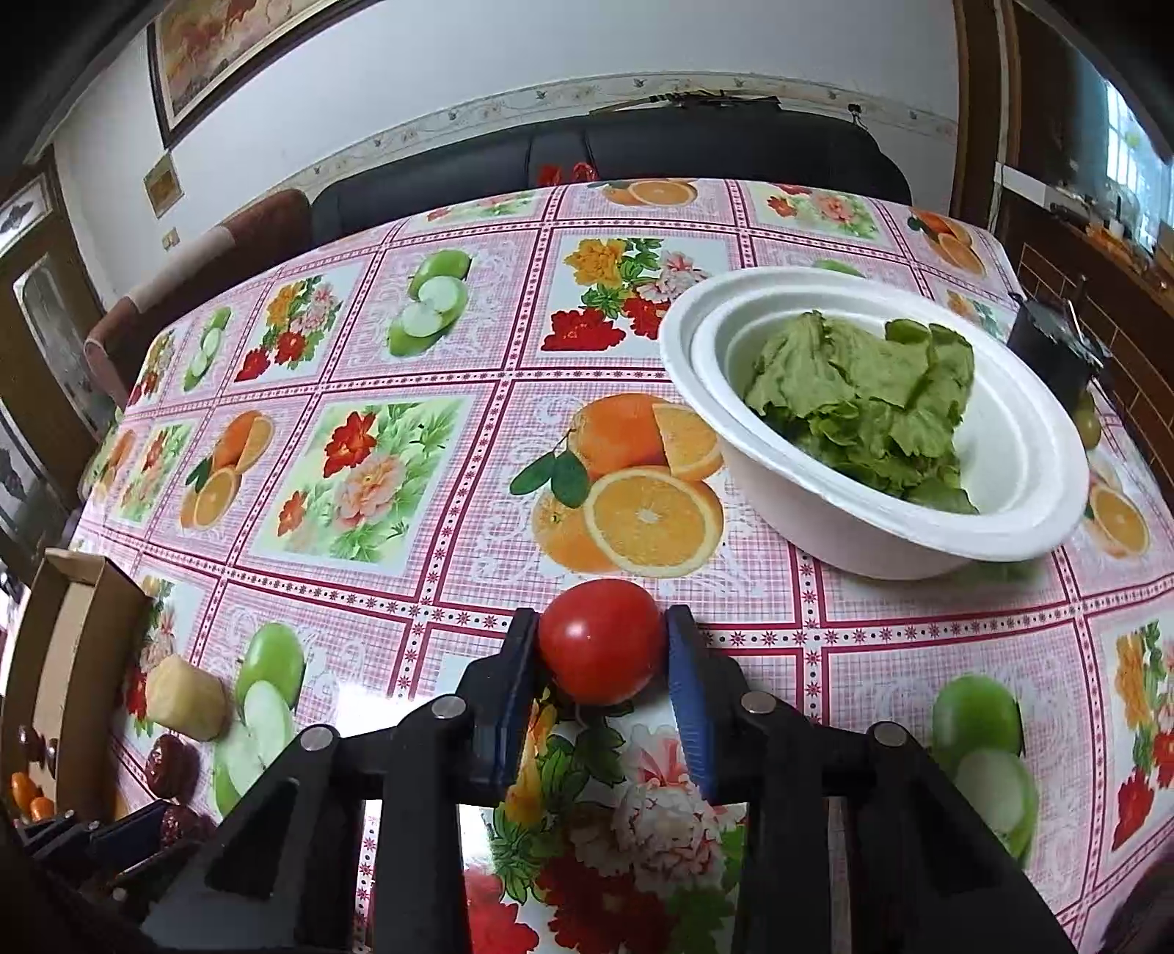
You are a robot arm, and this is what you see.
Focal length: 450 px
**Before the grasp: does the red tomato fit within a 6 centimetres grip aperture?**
Yes.

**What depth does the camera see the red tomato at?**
10.2 centimetres.

